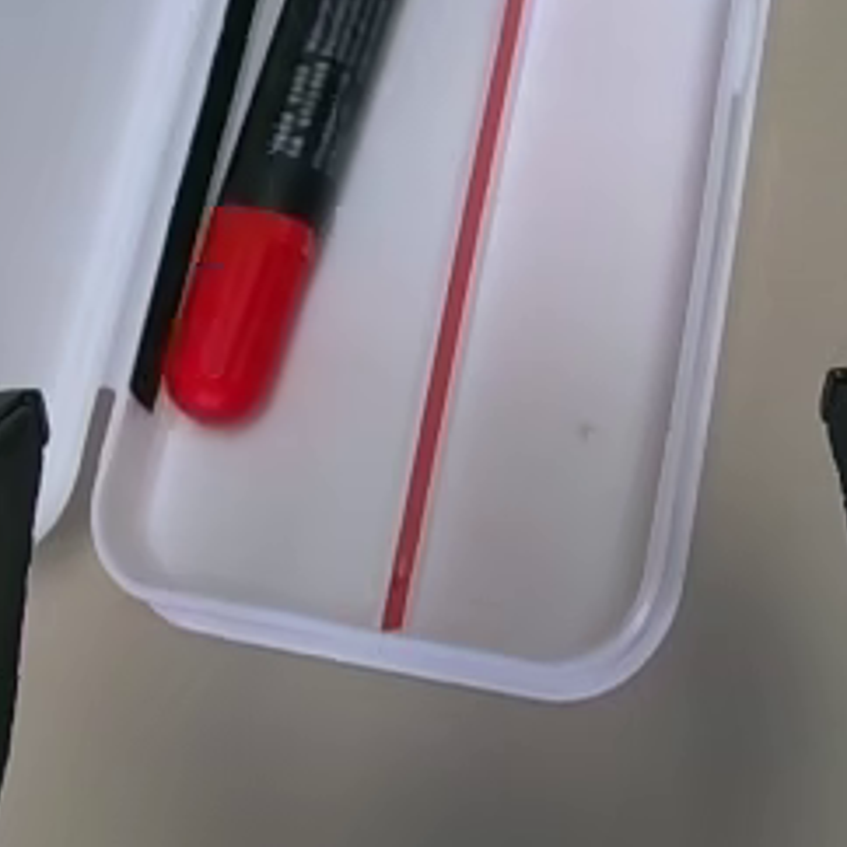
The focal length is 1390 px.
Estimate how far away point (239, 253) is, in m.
0.226
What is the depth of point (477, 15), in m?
0.239
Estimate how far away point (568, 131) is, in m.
0.229
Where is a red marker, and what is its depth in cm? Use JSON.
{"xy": [253, 260], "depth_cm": 22.6}
